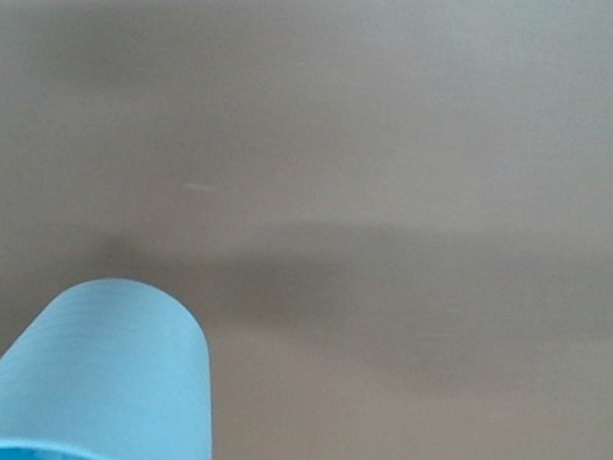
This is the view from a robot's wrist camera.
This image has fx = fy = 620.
Prompt: Which one is more in the foreground, pixel <205, 372> or pixel <303, 336>?
Response: Pixel <205, 372>

Prompt: For the log: distance between pixel <539, 205> and pixel <172, 97>?
Response: 0.151 meters

Prompt: Need depth of pixel <454, 267> from the camera.
Response: 0.269 meters

Prompt: What's the z-distance of pixel <539, 205> from the camera?
Response: 0.258 meters

Prompt: Estimate the distance from the camera to pixel <172, 97>.
Response: 0.244 meters

Prompt: Is pixel <560, 298> more distant from the camera than 0.21 meters? Yes or no?
Response: Yes

Prompt: How far off is pixel <129, 237> from whoever took this picture?
Response: 0.266 meters

Prompt: How long would a straight line from pixel <303, 336> to pixel <129, 237> be?
Response: 0.090 meters

